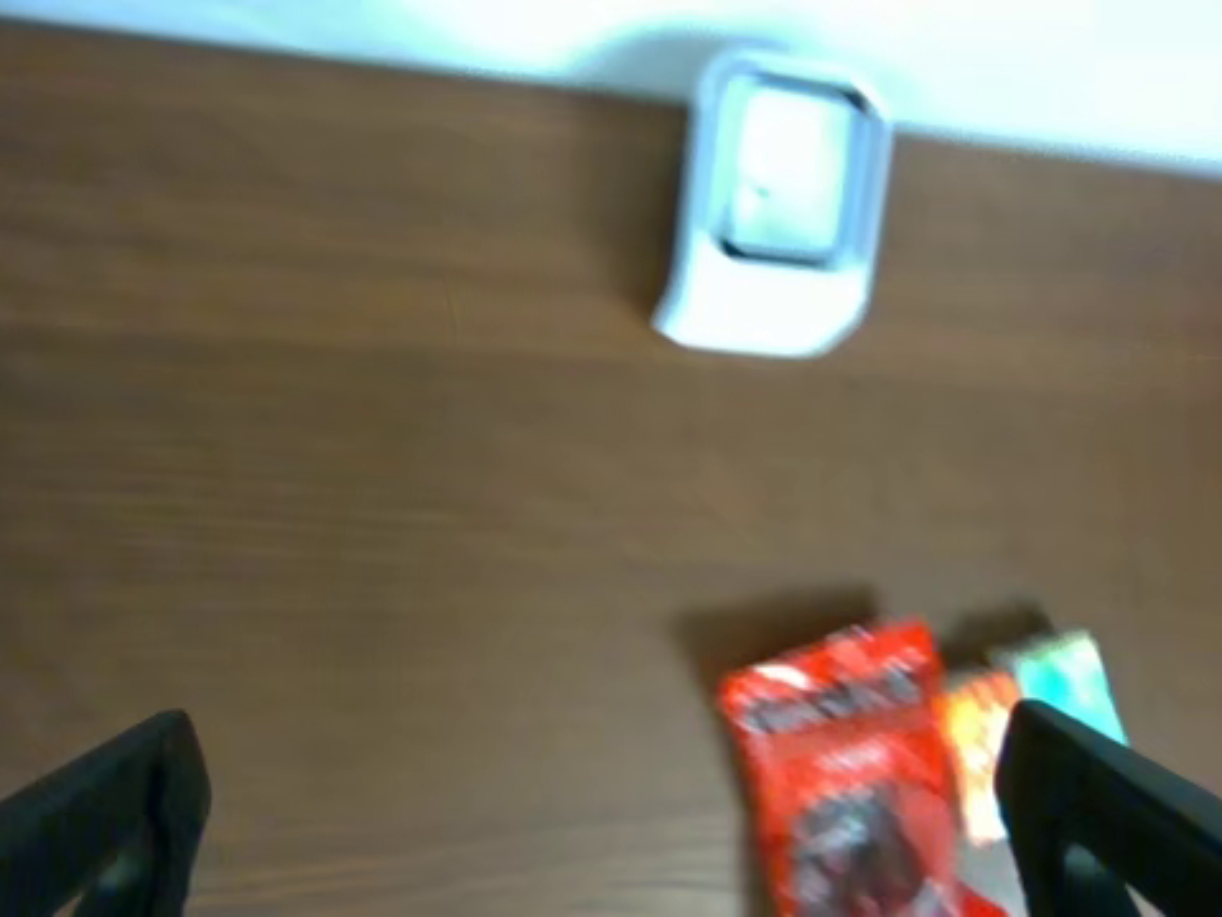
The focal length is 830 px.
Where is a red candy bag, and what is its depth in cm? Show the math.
Pixel: (828, 709)
Edges: (756, 807), (948, 765)
Span in pixels = sqrt((948 - 756)^2 + (807 - 765)^2) = 197 px
Actual span ≈ 9.9 cm
Depth = focal length * actual span / span in pixels = 830 * 9.9 / 197 = 41.7 cm
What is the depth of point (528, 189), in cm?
44.0
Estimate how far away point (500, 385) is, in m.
0.421
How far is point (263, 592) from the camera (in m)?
0.384
